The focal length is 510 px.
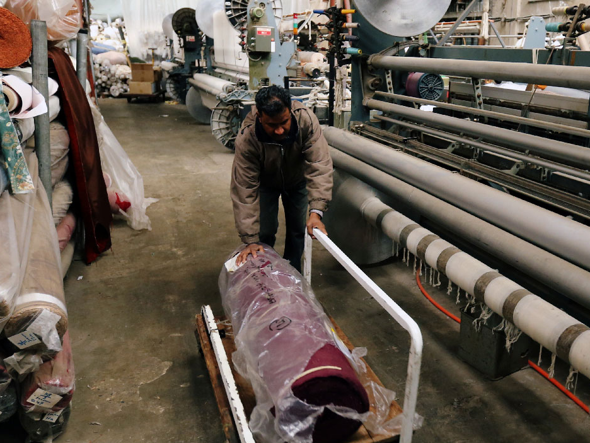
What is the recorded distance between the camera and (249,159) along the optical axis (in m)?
2.29

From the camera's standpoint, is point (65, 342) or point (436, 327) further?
point (436, 327)

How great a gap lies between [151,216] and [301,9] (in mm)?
7786

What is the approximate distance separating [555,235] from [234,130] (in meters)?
5.13

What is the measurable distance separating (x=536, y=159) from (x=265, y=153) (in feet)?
3.92

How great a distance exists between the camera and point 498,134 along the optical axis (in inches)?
83.1

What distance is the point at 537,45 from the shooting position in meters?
4.28

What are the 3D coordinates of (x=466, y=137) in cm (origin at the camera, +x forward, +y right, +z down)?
(267, 94, -46)

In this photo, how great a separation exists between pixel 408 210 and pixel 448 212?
0.70 m

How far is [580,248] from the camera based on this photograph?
1423 millimetres

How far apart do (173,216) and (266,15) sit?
2804 mm

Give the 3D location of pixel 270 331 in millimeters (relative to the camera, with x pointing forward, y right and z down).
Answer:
(1646, -72, 348)

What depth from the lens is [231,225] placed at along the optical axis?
408 cm

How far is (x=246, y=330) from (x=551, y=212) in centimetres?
111

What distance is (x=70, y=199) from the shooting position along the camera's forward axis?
10.9 ft

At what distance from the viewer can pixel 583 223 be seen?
1.70 meters

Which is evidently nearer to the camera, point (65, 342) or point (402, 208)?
point (65, 342)

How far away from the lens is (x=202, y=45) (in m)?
9.18

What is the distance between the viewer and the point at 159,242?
3839mm

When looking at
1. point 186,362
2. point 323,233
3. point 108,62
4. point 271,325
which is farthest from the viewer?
point 108,62

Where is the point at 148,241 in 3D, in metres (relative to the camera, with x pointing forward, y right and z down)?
(3.86, -1.04, 0.14)

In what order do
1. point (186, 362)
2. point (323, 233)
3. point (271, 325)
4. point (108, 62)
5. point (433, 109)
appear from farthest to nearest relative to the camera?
point (108, 62)
point (433, 109)
point (186, 362)
point (323, 233)
point (271, 325)
